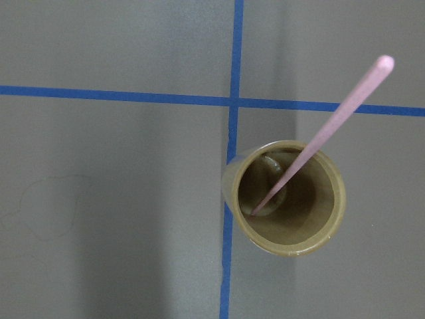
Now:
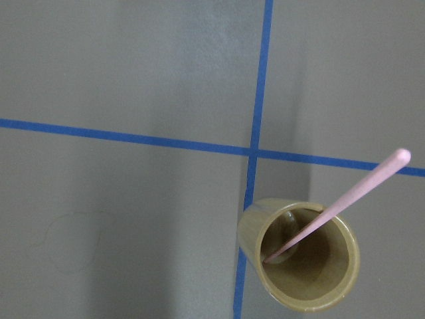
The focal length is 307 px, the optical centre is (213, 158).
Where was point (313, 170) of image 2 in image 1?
[299, 116]
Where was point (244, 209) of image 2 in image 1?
[228, 162]
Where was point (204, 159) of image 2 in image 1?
[181, 112]
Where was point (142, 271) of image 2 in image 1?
[126, 233]
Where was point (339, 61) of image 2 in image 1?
out of view
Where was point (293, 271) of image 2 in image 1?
[280, 220]
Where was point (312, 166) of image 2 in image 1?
[297, 112]
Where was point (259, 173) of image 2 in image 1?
[241, 123]
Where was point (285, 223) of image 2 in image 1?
[271, 173]
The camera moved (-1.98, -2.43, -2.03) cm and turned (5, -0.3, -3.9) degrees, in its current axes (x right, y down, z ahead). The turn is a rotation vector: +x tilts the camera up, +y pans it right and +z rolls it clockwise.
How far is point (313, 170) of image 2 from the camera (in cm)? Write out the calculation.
In image 1: (299, 116)
Lens distortion: small
With the camera's turn undone = (299, 116) rotated by (-5, 0.3, 3.9) degrees = (302, 149)
Shift in y = 149 − 170 = -21 px
Pixels from centre = 149 − 158 = -9 px
Depth = (focal length × move down − pixels from centre × move ahead) ÷ shift = (307 × (-2.43) − (-9) × (-2.03)) ÷ (-21) = (-746.01 − 18.27) ÷ (-21) = -764.28 ÷ (-21) = 36.4 cm
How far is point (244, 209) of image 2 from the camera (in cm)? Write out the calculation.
In image 1: (228, 162)
Lens distortion: small
With the camera's turn undone = (228, 162) rotated by (-5, 0.3, 3.9) degrees = (228, 190)
Shift in y = 190 − 209 = -19 px
Pixels from centre = 190 − 158 = 32 px
Depth = (focal length × move down − pixels from centre × move ahead) ÷ shift = (307 × (-2.43) − 32 × (-2.03)) ÷ (-19) = (-746.01 − (-64.96)) ÷ (-19) = -681.05 ÷ (-19) = 35.8 cm
